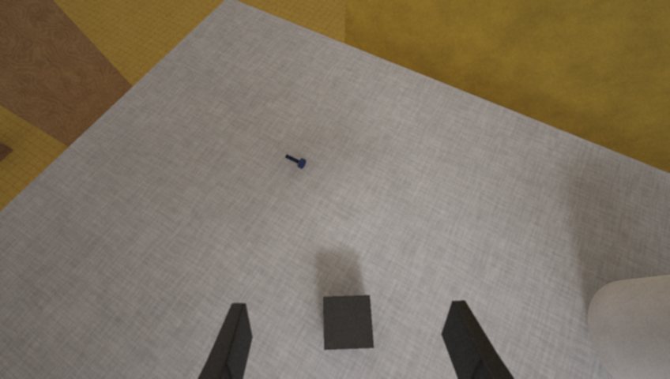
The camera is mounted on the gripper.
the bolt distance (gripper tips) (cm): 17.2
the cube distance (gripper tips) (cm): 8.3
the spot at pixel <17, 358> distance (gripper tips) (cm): 27.1
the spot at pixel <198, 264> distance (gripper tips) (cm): 17.1
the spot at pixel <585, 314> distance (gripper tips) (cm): 21.6
